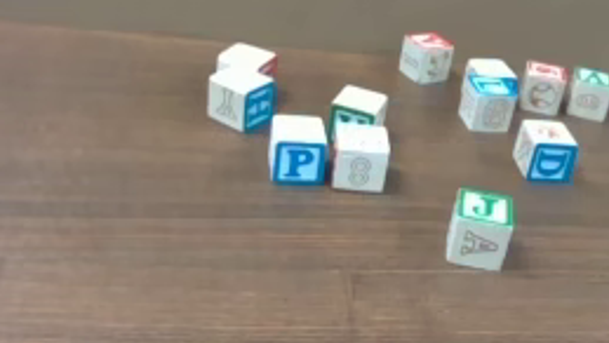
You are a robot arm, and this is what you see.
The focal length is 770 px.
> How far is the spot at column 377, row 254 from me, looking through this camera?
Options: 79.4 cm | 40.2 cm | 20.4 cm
40.2 cm
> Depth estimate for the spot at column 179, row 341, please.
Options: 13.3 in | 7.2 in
13.3 in
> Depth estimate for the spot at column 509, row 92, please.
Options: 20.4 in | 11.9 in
20.4 in
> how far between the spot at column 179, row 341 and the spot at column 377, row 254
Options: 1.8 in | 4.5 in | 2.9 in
4.5 in
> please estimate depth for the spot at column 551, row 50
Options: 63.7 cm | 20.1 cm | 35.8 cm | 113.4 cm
63.7 cm
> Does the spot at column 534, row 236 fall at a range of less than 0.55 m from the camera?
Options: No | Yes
Yes
